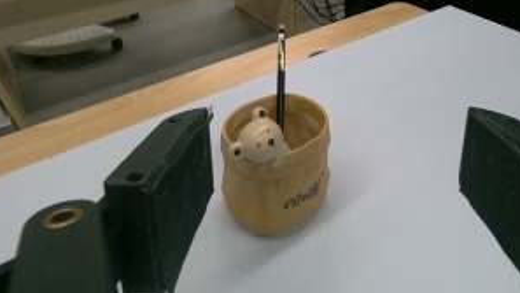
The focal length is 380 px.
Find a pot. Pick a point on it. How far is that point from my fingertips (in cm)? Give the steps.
Where the fingertips would meet: at (330, 135), depth ≈ 11.4 cm
Pot: at (275, 171), depth ≈ 24.6 cm
Forward = object depth − fingertip depth = 24.6 − 11.4 = 13.2 cm
Right of the fingertips ≈ -2.4 cm
Down from the fingertips ≈ 3.2 cm
Total distance = √(forward² + right² + down²) = √(13.2² + (-2.4)² + 3.2²) = 13.8 cm
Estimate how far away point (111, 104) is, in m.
0.457
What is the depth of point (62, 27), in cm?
126.5
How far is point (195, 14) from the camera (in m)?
2.136
